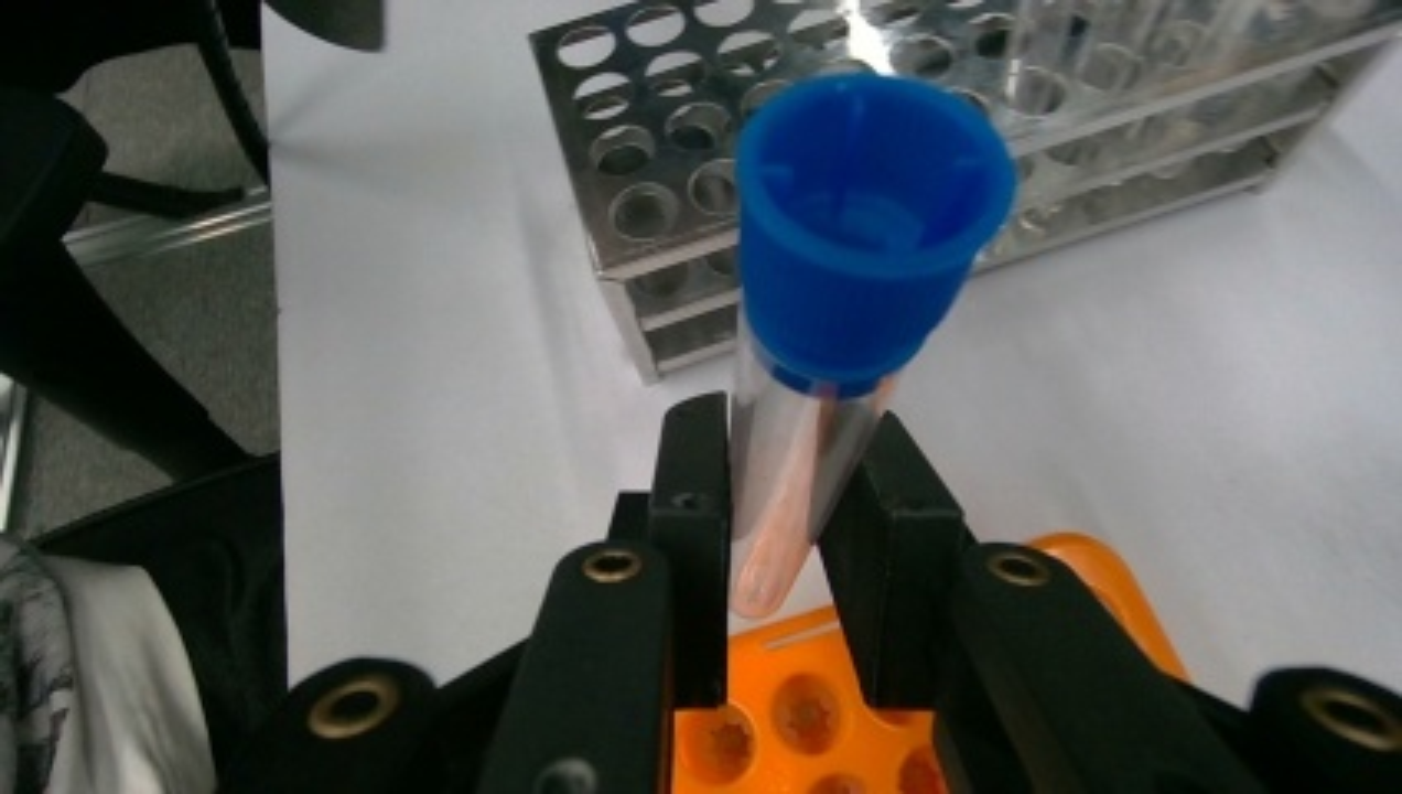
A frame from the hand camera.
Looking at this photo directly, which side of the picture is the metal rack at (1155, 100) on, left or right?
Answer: right
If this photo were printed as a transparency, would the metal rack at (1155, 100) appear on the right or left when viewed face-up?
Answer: right
